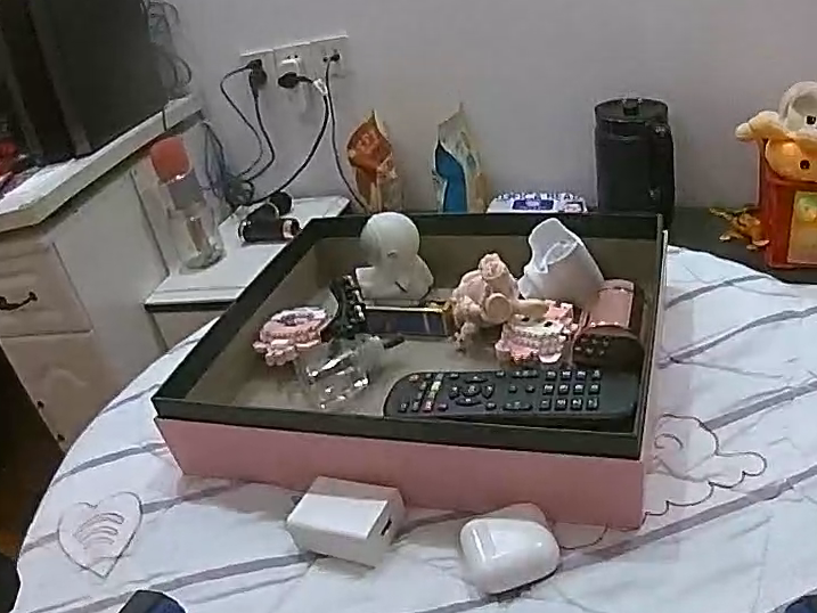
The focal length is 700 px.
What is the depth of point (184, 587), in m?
0.346
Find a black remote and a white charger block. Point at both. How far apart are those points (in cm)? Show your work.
Black remote: pixel (520, 394), depth ≈ 40.7 cm
White charger block: pixel (342, 517), depth ≈ 35.1 cm
Offset across the image ≈ 11.3 cm
Depth offset = 40.7 − 35.1 = 5.6 cm
Straight-line distance = √(offset across the image² + depth offset²) = √(11.3² + 5.6²) = 12.6 cm
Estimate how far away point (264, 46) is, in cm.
126.5
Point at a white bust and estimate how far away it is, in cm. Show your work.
Pixel: (392, 271)
Edge pixels: (394, 212), (394, 301)
Apparent size = 301 − 212 = 89 px
Actual size ≈ 6.6 cm
Depth = focal length × actual size / apparent size = 700 × 6.6 / 89 = 51.9 cm
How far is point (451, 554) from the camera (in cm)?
34.8
